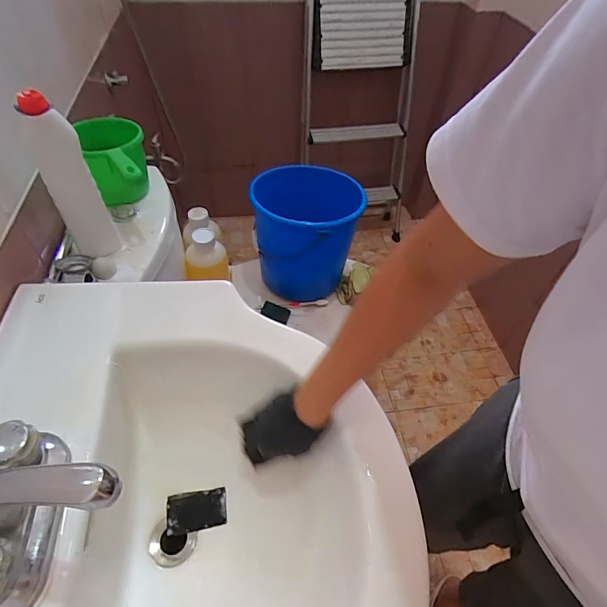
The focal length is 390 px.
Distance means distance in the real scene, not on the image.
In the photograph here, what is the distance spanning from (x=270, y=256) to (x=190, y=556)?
0.579 meters

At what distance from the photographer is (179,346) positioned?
53.6 cm

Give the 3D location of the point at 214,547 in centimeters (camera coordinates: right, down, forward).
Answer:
(-11.4, 31.4, 49.9)

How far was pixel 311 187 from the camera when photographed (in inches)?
34.54

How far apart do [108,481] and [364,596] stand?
289mm

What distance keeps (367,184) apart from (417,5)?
0.716 meters

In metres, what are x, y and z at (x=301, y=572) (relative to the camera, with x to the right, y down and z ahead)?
(-0.002, 0.306, 0.442)

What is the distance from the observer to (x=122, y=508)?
512mm

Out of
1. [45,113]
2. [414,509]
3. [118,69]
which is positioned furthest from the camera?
[118,69]

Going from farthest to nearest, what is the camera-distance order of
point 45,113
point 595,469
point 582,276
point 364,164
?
point 364,164 → point 45,113 → point 595,469 → point 582,276

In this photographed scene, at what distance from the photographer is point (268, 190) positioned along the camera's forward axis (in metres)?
0.840

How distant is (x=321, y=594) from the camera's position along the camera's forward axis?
0.417 m

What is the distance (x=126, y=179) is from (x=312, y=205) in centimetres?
39.0

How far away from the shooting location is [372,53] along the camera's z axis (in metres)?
1.209

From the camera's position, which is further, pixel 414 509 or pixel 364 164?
pixel 364 164

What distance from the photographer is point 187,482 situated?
0.544m

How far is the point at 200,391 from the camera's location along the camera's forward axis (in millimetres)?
552

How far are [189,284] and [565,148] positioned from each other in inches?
19.57

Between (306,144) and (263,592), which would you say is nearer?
(263,592)

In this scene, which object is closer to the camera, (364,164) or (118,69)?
(118,69)

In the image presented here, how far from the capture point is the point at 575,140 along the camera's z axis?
0.584 ft

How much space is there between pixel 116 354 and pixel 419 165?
1540 millimetres

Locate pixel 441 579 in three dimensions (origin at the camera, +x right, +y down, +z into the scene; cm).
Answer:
(35.4, 71.0, 99.7)
